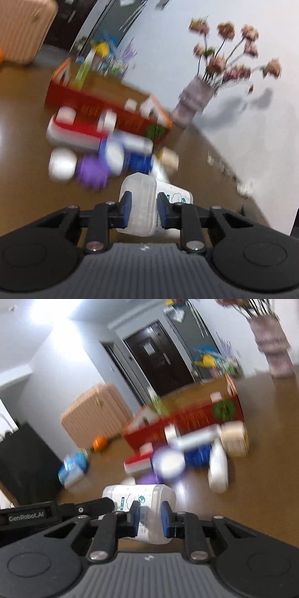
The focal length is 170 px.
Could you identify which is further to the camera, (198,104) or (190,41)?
(190,41)

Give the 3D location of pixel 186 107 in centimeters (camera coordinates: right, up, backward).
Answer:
(17.0, 19.0, -76.4)

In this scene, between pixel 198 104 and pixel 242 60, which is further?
pixel 242 60

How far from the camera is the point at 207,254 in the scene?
2.10 inches

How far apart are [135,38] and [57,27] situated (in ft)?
9.068

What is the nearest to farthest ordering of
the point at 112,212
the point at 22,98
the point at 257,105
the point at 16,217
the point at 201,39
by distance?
the point at 112,212
the point at 16,217
the point at 22,98
the point at 257,105
the point at 201,39

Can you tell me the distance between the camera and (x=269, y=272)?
0.034 meters

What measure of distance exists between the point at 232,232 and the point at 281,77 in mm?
893

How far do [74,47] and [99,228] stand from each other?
4.570 metres

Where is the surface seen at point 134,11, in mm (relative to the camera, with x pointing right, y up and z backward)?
(-253, 2388, -2271)

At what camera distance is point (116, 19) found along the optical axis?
2283 mm

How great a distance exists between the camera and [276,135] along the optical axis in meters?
0.603

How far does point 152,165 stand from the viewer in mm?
350

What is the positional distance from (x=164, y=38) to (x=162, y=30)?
178 millimetres

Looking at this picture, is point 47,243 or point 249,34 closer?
point 47,243

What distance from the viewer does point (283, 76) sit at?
58.6cm

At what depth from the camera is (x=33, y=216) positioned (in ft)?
0.517

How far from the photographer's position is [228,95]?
0.845 m

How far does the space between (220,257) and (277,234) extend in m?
0.031

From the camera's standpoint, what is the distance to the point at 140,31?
2.052 meters

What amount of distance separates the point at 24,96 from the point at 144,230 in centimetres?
38.5

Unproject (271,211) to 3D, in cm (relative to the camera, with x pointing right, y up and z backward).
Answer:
(51.6, -25.5, -55.4)

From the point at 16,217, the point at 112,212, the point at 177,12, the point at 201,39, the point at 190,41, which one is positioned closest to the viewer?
the point at 112,212
